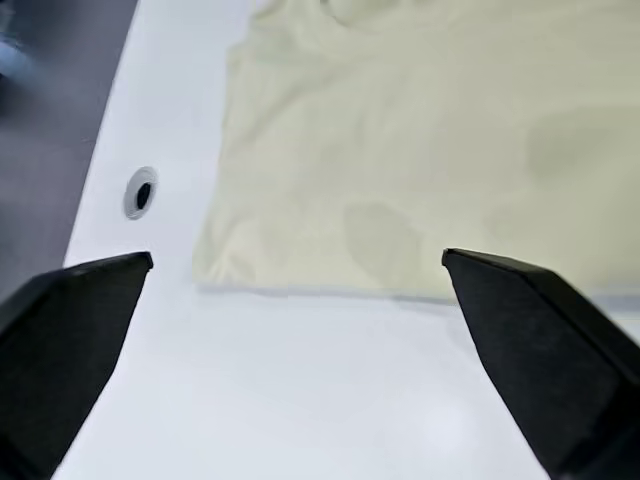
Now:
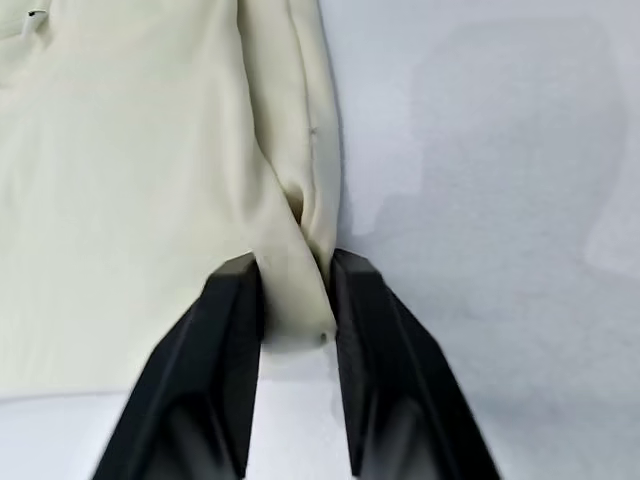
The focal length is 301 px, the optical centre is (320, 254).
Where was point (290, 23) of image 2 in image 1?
out of view
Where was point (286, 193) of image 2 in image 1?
out of view
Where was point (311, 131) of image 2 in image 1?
out of view
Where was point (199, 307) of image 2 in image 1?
on the gripper
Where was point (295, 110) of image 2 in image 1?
out of view
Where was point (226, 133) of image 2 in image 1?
out of view
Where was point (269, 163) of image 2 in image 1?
out of view
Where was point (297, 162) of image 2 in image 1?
out of view
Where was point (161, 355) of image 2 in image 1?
on the gripper
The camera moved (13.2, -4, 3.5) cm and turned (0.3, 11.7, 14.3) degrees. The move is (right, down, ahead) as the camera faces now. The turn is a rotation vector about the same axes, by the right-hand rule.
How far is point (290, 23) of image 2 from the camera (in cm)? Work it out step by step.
In image 1: out of view, so can't triangulate
Estimated depth ≈ 10.2 cm
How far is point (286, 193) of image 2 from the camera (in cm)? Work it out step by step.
In image 1: out of view, so can't triangulate
Estimated depth ≈ 9.3 cm
